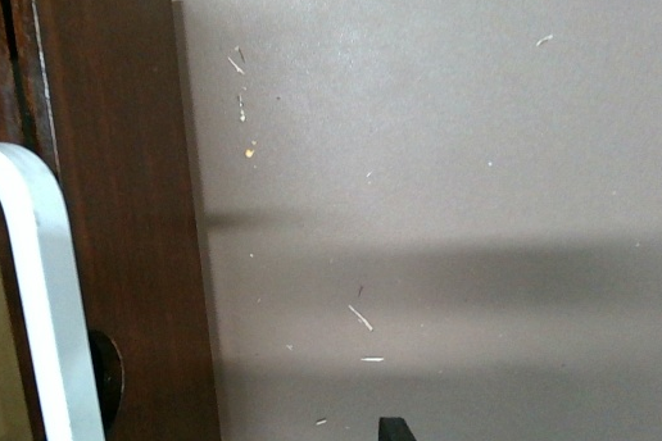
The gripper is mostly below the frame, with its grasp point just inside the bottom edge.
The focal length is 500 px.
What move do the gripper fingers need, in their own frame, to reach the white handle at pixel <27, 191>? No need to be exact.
4 centimeters to the left; 8 centimeters up; 5 centimeters back
